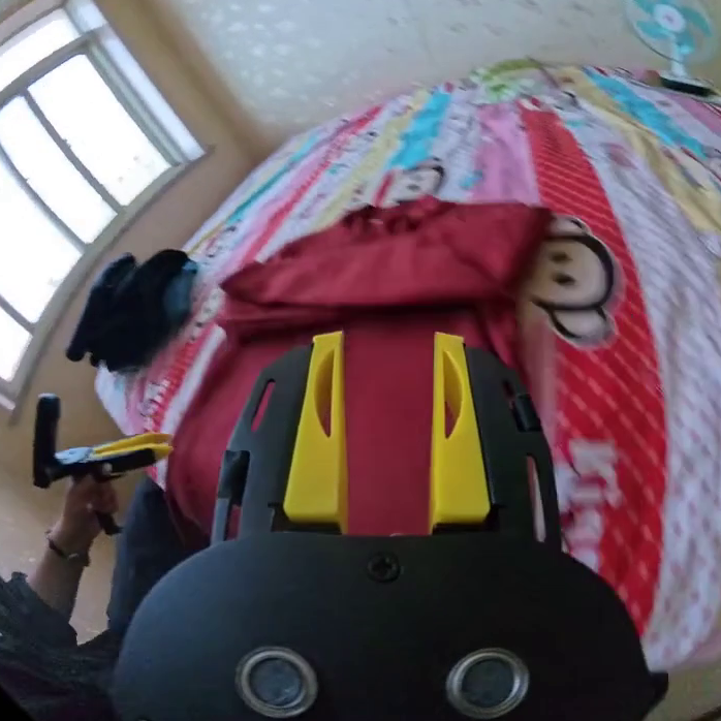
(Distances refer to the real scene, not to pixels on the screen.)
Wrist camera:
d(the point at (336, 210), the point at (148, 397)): 0.564 m
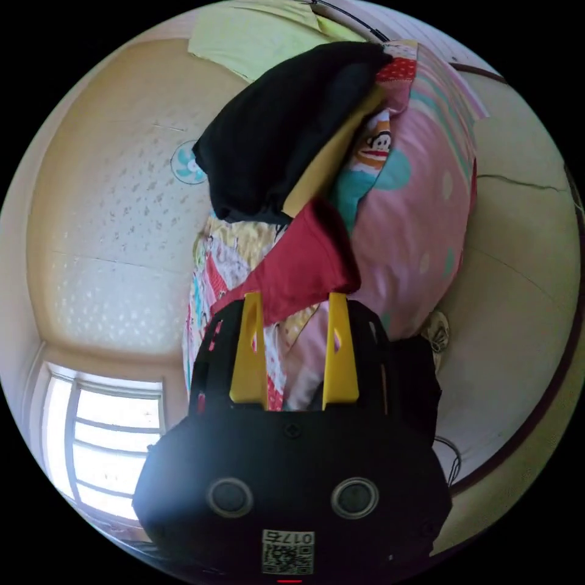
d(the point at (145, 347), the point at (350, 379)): 2.449 m
